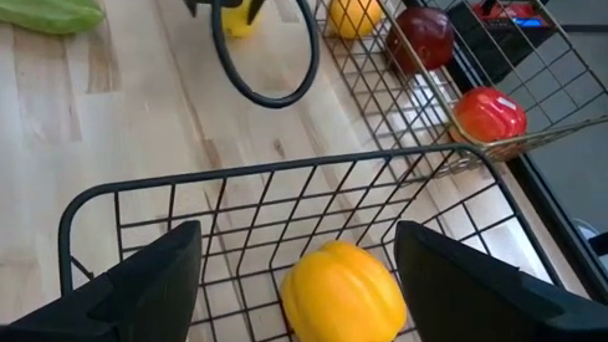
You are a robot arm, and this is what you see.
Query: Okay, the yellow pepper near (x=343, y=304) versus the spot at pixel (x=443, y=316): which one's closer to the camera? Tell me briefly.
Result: The spot at pixel (x=443, y=316) is the nearer one.
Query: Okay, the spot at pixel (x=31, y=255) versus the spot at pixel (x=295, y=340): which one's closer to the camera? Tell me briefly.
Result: The spot at pixel (x=31, y=255) is the nearer one.
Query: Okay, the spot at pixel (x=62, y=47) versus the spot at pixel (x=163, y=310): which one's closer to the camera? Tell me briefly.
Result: The spot at pixel (x=163, y=310) is the nearer one.
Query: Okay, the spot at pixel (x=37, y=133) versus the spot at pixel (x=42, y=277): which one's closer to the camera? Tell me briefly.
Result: The spot at pixel (x=42, y=277) is the nearer one.
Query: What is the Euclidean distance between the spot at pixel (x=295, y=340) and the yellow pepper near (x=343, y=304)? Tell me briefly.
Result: Just about 70 millimetres.
